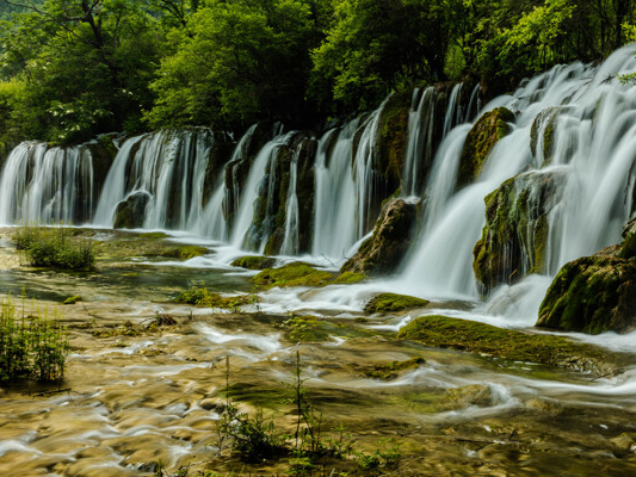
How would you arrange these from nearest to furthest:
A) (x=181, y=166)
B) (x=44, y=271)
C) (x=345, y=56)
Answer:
1. (x=44, y=271)
2. (x=345, y=56)
3. (x=181, y=166)

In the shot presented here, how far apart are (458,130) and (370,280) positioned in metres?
5.92

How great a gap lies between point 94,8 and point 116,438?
1536 inches

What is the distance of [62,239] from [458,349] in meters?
12.1

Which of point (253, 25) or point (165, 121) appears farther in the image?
point (165, 121)

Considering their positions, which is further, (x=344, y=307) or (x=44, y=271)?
(x=44, y=271)

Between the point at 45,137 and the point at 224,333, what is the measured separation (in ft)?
119

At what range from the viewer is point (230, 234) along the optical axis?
882 inches

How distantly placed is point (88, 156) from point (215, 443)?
31.2 meters

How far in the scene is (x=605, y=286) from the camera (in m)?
7.50

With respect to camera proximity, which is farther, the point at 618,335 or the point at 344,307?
the point at 344,307

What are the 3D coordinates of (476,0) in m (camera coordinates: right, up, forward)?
(5.54, 8.32, 17.89)

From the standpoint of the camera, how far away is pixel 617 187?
9357 mm

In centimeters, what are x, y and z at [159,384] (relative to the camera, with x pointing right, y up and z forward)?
(-144, -133, 458)

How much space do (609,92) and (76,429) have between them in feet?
39.0

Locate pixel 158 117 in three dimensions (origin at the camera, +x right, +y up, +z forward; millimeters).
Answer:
(-8427, 6380, 26549)

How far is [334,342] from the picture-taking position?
7074mm

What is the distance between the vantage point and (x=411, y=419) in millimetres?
4082

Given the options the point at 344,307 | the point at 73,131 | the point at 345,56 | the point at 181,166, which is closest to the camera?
the point at 344,307

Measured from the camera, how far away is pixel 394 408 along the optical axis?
14.2 feet

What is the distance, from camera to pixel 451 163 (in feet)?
45.7

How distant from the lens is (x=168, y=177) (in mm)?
26966

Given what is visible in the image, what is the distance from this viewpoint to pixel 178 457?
3108 millimetres
